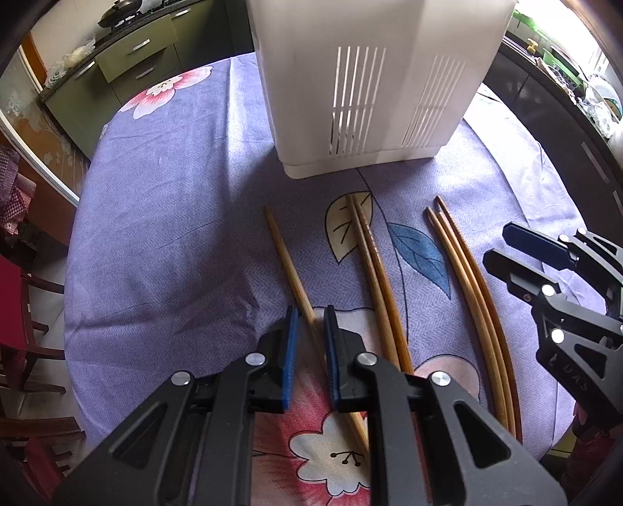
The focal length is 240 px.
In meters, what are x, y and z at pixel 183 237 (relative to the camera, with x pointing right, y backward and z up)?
(-0.085, -0.146, 0.012)

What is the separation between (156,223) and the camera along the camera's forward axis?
0.151 meters

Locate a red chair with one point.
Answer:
(15,318)

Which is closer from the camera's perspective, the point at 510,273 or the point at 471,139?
the point at 510,273

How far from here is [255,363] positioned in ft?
0.252

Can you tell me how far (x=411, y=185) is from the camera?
0.527ft

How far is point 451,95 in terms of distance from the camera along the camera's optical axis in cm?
10.3

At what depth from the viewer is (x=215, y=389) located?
6.7 centimetres

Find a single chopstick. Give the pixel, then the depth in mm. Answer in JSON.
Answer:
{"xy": [288, 265], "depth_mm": 137}

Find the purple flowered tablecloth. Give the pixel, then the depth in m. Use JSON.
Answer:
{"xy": [163, 241], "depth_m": 0.146}

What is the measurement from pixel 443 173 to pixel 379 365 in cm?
16.4

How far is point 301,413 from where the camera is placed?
0.360 ft

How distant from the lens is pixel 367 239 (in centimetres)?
14.1

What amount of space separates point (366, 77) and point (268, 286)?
0.404ft

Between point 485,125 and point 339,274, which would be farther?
point 485,125

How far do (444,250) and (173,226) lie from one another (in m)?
0.188

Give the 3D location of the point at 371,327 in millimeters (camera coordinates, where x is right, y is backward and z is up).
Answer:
(35, -126, -40)

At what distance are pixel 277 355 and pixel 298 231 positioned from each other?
81 mm

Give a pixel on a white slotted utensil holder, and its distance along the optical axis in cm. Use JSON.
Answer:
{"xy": [370, 85], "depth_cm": 9.4}

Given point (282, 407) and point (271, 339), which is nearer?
point (282, 407)

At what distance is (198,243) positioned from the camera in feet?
0.474
